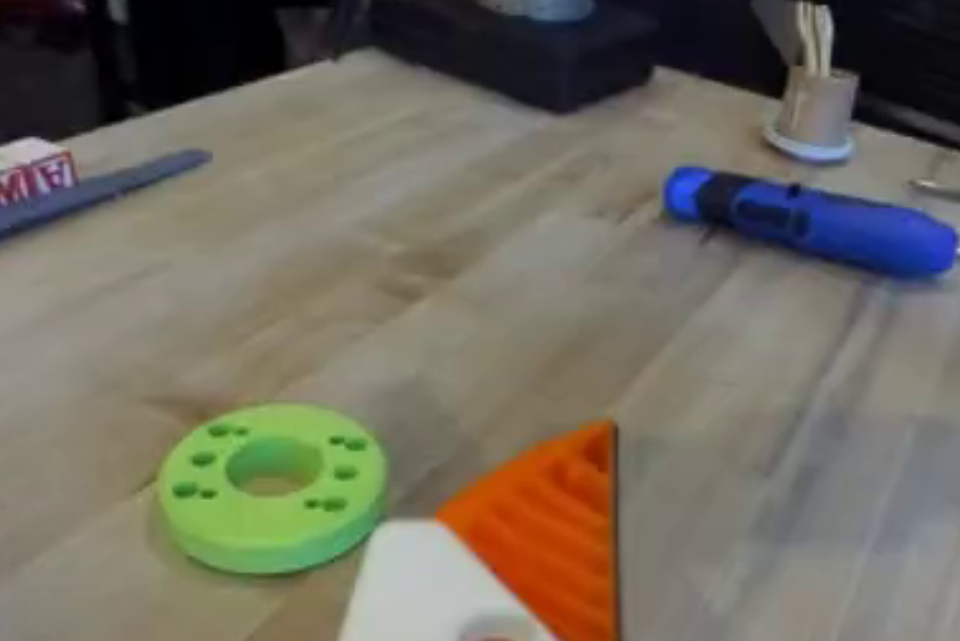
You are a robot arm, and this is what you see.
Question: How wide must the gripper open to fit around the green disc? [m]
Answer: 0.087 meters

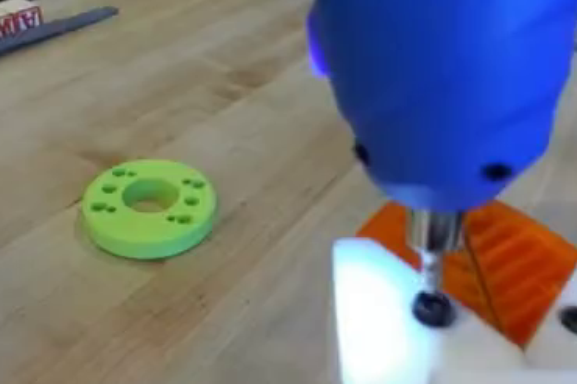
Question: How wide must the gripper open to fit around the green round disc located at (150, 202)? [m]
Answer: 0.088 meters

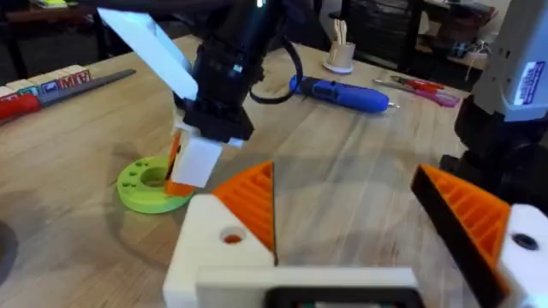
Question: How wide must the gripper open to fit around the blue screwdriver? [m]
Answer: 0.042 meters

